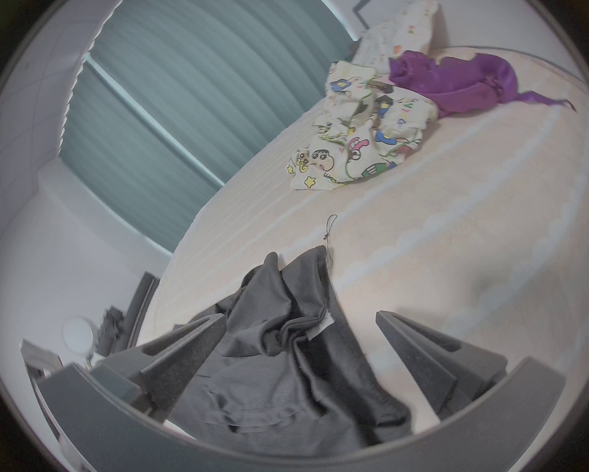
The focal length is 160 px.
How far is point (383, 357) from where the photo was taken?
90 millimetres

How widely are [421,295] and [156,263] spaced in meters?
2.830

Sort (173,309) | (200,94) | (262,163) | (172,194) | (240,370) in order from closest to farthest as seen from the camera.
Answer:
(240,370) < (173,309) < (262,163) < (200,94) < (172,194)

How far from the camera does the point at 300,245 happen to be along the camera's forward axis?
21.4cm

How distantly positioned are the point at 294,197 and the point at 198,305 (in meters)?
0.309

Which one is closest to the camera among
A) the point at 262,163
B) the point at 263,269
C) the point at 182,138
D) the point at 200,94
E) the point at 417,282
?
the point at 417,282

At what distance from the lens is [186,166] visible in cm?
142.8

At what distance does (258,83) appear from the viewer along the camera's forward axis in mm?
1024

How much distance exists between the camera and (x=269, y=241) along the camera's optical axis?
270 mm

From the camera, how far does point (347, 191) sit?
214 mm

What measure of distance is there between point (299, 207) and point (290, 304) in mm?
160

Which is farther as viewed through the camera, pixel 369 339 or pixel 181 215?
pixel 181 215

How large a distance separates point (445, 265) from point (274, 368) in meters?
0.163

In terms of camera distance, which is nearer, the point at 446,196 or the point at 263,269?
the point at 446,196

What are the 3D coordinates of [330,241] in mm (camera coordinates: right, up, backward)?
(41, -6, -185)

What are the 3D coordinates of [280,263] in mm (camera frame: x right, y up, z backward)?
(-18, -37, -219)

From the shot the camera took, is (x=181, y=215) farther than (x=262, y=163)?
Yes

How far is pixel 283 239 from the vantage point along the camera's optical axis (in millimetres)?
247

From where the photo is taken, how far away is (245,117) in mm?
1206

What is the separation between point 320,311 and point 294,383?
64 millimetres

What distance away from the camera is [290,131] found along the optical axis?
828 mm

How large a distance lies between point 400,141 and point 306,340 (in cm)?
24.0

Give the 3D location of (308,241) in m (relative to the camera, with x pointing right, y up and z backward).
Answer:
(0.018, -0.007, -0.210)
